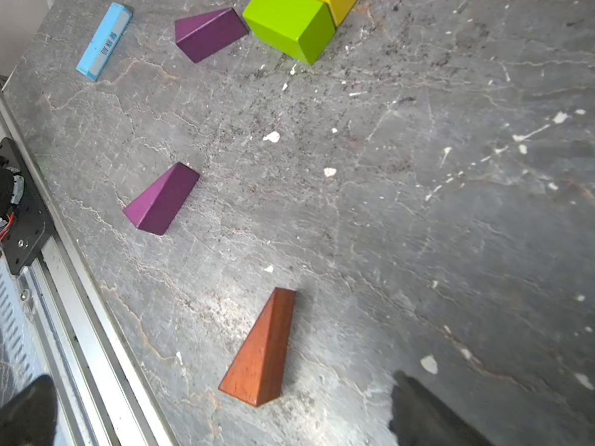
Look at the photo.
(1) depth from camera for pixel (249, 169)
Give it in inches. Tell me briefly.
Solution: Relative to the camera, pixel (249, 169) sits at a depth of 9.8 inches.
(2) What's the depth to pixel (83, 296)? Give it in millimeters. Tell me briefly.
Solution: Pixel (83, 296) is at a depth of 288 millimeters.
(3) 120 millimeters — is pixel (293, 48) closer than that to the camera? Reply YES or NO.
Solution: NO
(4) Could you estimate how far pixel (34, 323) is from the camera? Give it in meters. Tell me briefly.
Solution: Seen from the camera, pixel (34, 323) lies at a depth of 0.296 meters.
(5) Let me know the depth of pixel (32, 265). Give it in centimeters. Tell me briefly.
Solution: Pixel (32, 265) lies at roughly 32.0 centimeters from the camera.
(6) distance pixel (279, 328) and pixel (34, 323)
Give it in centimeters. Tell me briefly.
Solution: As the crow flies, pixel (279, 328) to pixel (34, 323) is 26.6 centimeters.
